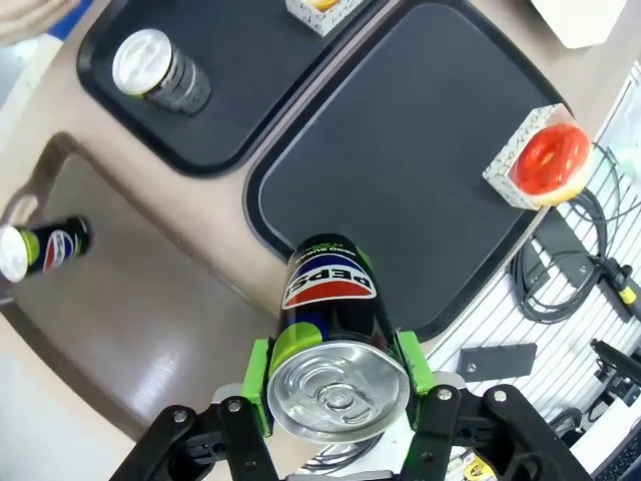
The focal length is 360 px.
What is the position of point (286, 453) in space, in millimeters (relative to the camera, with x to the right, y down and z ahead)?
(-54, 260, 434)

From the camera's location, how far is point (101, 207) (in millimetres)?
352

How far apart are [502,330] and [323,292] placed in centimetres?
52.1

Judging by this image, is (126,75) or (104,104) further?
(104,104)

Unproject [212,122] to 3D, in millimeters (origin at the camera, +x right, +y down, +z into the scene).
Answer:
(-117, -138, 338)

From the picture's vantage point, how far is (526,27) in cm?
32.0

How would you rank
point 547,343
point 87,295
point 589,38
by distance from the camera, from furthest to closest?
point 547,343 → point 87,295 → point 589,38

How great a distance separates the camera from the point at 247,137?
0.343 metres

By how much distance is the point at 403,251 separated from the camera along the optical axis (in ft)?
1.220

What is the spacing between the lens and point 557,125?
11.55 inches

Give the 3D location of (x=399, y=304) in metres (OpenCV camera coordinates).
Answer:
(0.077, 0.049, 0.385)

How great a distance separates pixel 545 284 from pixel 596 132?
277mm

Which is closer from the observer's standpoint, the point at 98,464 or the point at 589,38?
the point at 589,38

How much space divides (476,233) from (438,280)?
0.066 metres

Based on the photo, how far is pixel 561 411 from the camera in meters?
0.618

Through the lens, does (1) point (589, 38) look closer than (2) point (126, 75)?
No

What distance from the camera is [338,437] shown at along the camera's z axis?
0.126 meters

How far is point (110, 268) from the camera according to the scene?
0.368 meters

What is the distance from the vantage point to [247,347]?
392mm

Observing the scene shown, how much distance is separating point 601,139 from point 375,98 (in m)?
0.465

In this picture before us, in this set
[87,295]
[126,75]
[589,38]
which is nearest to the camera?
[126,75]

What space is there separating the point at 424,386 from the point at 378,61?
32.9cm

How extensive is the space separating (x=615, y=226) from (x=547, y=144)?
0.399m
